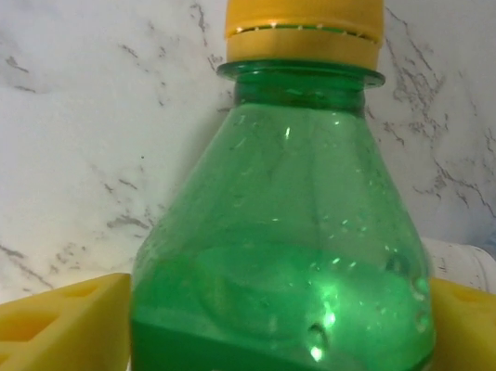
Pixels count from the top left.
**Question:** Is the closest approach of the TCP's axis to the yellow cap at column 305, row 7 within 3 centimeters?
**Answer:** no

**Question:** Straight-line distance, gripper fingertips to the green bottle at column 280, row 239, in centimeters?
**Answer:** approximately 3 centimeters

